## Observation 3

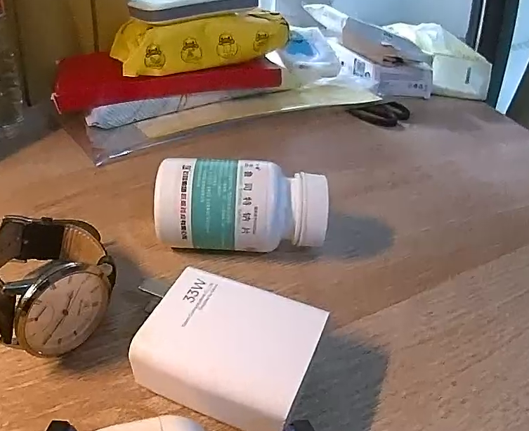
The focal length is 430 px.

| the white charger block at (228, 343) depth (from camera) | 5.3 inches |
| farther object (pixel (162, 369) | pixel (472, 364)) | pixel (472, 364) |
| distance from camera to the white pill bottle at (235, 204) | 7.3 inches |
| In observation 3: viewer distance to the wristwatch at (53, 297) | 5.3 inches |
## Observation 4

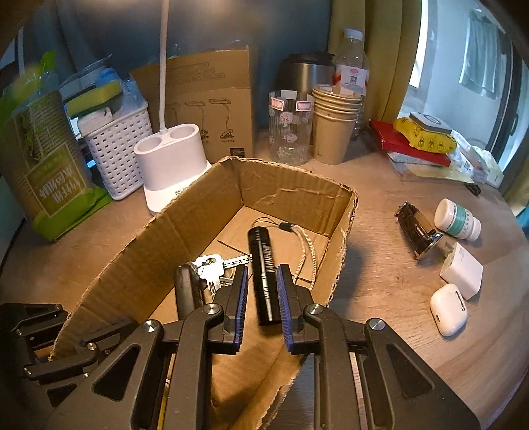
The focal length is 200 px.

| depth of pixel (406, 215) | 7.3 inches |
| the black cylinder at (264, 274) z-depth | 6.5 inches |
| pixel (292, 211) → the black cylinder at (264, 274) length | 2.9 inches |
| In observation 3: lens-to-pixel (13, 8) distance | 12.5 inches |
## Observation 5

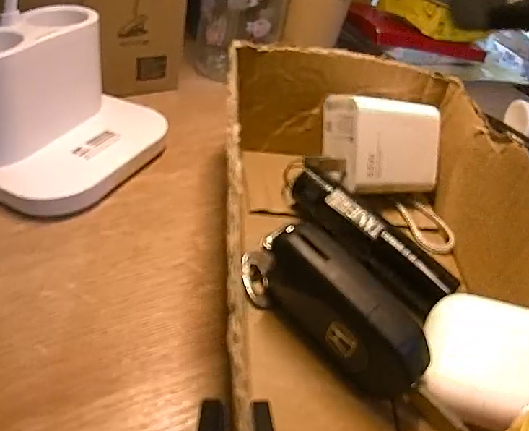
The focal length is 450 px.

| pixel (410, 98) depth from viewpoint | 9.2 inches |
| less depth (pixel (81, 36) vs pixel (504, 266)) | pixel (504, 266) |
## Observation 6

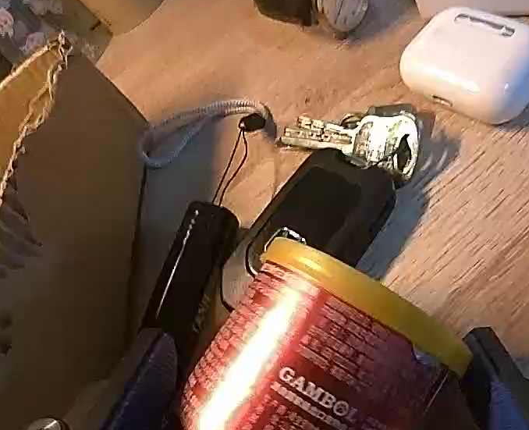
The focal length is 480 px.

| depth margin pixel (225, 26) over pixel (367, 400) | 7.6 inches |
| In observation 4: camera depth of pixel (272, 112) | 9.9 inches |
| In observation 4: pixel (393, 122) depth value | 14.1 inches |
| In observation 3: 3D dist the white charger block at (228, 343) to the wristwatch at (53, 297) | 2.5 inches |
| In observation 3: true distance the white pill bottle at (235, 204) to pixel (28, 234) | 3.7 inches |
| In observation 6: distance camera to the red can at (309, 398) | 3.3 inches |
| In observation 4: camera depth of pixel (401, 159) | 12.0 inches |
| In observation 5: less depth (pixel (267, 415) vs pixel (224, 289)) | pixel (267, 415) |
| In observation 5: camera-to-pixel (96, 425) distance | 4.7 inches |
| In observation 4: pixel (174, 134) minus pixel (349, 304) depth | 3.3 inches |
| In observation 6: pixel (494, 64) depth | 5.7 inches |
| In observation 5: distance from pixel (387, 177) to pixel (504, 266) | 2.7 inches |
